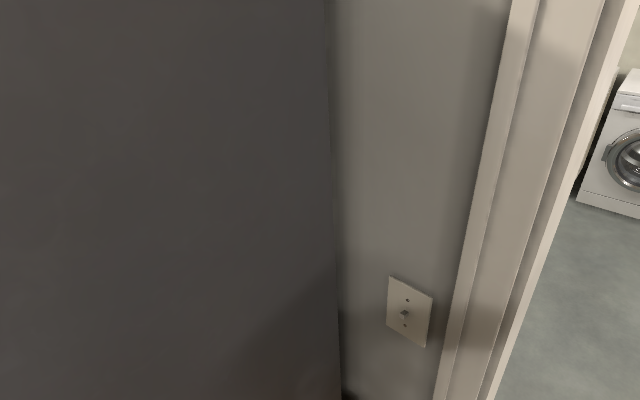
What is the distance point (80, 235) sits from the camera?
0.965 feet

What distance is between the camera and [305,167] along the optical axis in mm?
475

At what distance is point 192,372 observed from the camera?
0.443m

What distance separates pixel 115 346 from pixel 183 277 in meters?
0.084

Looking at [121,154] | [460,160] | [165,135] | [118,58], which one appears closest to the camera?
[118,58]

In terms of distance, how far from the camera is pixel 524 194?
1.246ft

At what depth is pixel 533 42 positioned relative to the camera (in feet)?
1.036

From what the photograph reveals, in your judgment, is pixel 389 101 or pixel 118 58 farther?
pixel 389 101

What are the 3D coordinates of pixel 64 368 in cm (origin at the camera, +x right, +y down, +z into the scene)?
(-21.6, 14.3, 32.1)

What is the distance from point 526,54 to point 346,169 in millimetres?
279

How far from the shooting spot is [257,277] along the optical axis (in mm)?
476

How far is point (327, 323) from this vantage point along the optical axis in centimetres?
66.6

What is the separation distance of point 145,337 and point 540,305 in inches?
87.43

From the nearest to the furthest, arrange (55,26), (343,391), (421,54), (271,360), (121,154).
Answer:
(55,26), (121,154), (421,54), (271,360), (343,391)

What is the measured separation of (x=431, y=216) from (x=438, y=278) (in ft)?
0.328

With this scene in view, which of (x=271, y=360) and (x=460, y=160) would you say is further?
(x=271, y=360)

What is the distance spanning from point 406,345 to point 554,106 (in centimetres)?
46.5

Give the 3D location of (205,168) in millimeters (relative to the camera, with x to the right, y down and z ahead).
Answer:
(-109, -30, 361)

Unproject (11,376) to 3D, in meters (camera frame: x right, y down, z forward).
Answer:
(-0.236, 0.135, 0.290)

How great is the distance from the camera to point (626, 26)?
336 mm

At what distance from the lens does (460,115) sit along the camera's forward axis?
0.399 m

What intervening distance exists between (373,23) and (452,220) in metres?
0.248

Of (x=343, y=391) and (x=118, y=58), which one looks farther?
(x=343, y=391)
